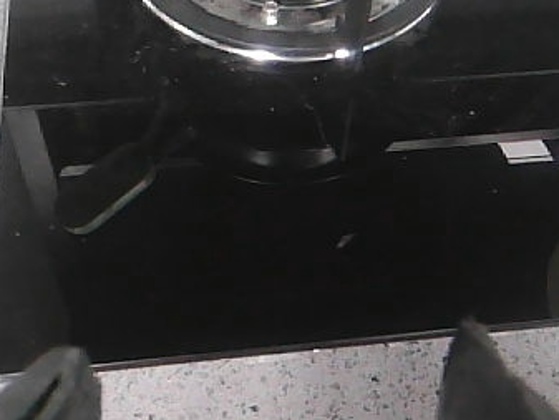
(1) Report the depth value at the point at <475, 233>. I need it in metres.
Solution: Approximately 0.35 m
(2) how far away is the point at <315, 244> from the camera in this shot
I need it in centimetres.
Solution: Approximately 34 cm
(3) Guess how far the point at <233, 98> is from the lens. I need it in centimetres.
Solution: Approximately 39 cm
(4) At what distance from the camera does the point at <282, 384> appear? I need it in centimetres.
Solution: Approximately 31 cm
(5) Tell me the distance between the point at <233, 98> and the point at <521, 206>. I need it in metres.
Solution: Approximately 0.14 m
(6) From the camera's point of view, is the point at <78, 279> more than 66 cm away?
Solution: No
